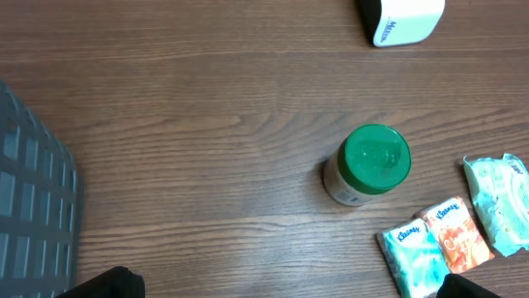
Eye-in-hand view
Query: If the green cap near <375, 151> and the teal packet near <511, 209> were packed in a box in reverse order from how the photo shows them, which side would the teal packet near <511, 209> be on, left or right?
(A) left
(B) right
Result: A
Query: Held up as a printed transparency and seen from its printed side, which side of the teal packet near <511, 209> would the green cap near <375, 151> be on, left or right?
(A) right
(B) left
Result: B
